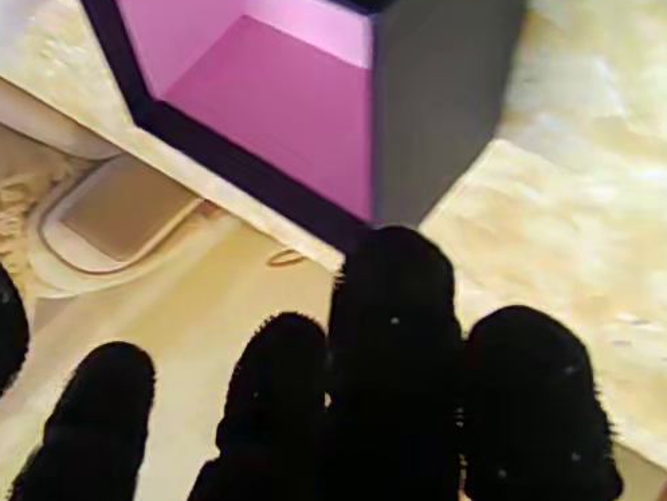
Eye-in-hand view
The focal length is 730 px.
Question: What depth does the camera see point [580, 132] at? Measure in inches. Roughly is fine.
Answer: roughly 11 inches

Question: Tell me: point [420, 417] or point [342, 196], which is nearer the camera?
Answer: point [420, 417]

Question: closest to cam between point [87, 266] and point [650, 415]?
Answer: point [650, 415]

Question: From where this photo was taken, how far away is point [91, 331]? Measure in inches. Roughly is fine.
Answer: roughly 21 inches

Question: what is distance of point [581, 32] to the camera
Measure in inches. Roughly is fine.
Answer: roughly 10 inches

